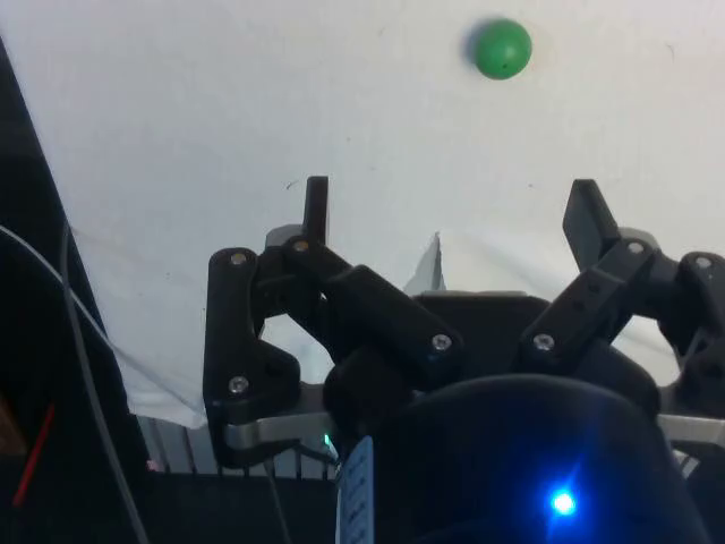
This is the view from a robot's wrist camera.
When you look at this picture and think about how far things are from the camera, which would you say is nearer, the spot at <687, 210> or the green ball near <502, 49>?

the green ball near <502, 49>

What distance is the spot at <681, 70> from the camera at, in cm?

roughly 55.9 cm

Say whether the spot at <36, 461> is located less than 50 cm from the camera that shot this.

nope

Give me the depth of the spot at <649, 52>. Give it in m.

roughly 0.549 m

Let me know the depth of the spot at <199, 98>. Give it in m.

roughly 0.595 m

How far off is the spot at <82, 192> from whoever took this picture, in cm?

roughly 67.4 cm

